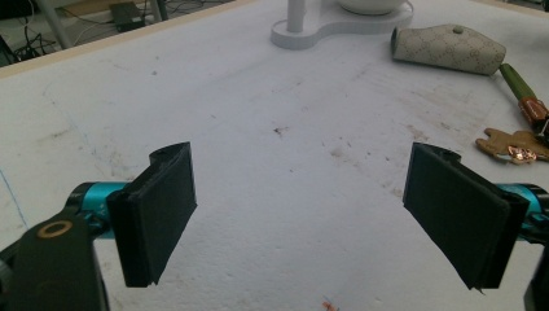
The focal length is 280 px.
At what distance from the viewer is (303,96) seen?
267mm

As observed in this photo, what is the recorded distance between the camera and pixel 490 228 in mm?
68

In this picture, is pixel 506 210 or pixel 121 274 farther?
pixel 121 274

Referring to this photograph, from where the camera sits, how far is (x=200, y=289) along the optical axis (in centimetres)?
14.4

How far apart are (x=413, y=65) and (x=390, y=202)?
20.5 centimetres

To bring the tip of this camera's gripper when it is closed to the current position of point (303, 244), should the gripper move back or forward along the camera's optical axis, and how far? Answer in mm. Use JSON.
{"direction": "forward", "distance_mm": 49}

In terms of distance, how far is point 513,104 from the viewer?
268 millimetres

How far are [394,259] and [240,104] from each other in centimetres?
17.4

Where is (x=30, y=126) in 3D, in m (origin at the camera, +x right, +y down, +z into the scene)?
(-0.200, -0.024, 0.228)

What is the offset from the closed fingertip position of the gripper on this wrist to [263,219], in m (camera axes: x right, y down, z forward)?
(-0.016, 0.032, 0.060)

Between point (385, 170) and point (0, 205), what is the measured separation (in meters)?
0.26

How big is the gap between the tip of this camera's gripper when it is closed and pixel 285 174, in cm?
8.6

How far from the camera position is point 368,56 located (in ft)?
1.08

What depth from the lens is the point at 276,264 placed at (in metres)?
0.15

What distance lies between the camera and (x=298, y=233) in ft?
0.55

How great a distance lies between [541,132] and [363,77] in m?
0.15

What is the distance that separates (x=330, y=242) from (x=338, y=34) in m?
0.30

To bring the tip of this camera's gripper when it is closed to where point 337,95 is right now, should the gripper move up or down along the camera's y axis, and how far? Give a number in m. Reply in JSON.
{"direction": "up", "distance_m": 0.065}

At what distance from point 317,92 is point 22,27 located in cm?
209.3

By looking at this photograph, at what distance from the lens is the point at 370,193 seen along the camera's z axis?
0.621 ft

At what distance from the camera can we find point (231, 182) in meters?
0.19

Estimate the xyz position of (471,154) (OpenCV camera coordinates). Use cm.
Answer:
(15.4, -0.1, 21.8)

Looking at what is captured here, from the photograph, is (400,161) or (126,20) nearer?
(400,161)

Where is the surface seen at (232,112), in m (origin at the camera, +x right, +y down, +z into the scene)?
(-0.037, -0.038, 0.248)

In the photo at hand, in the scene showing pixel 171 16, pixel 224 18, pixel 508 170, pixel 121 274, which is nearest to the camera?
pixel 121 274

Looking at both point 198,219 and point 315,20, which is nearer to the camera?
point 198,219

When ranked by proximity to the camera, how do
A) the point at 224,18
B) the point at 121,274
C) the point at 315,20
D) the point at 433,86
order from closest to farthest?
1. the point at 121,274
2. the point at 433,86
3. the point at 315,20
4. the point at 224,18
